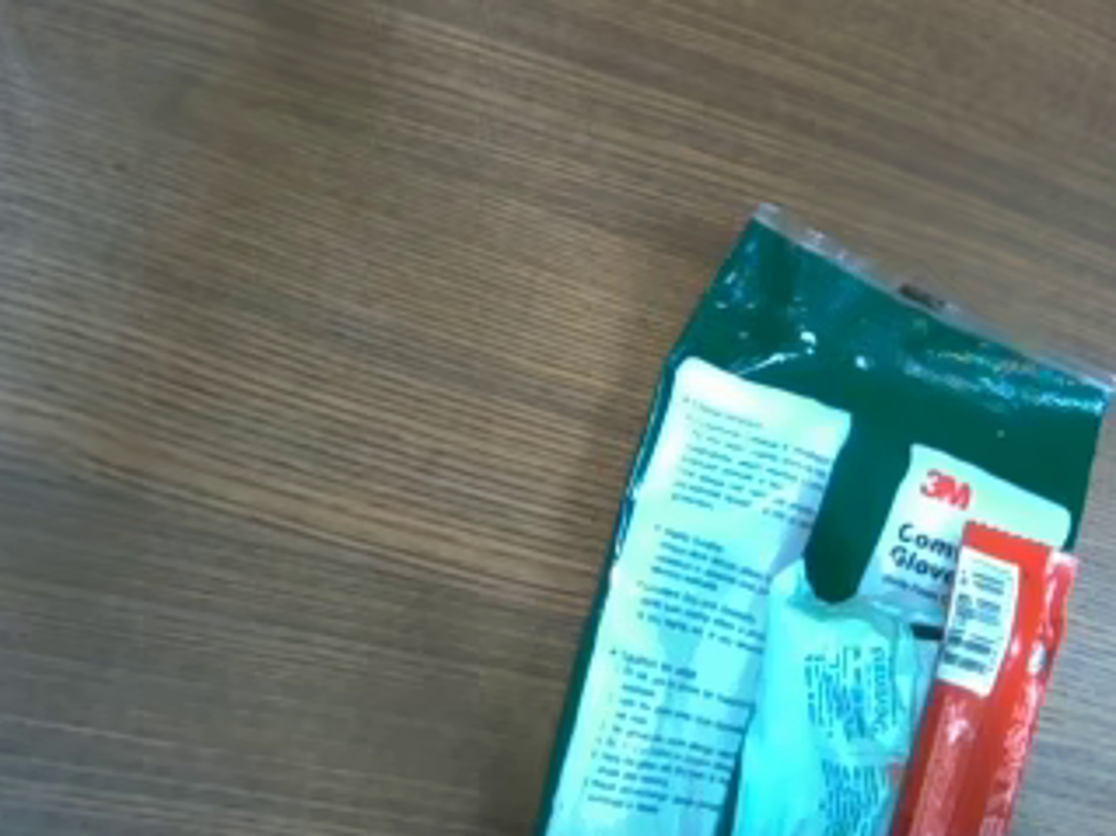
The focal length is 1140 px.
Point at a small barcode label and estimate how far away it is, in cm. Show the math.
Pixel: (984, 606)
Edges: (967, 688), (992, 558)
Size in pixels = √((992 − 967)² + (688 − 558)²) = 132 px
Real size ≈ 3.3 cm
Depth = focal length × real size / size in pixels = 1140 × 3.3 / 132 = 28.5 cm
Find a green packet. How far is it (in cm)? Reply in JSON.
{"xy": [858, 421], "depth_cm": 31.4}
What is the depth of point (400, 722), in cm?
28.7
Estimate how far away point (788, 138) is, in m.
0.328
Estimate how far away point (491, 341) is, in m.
0.300
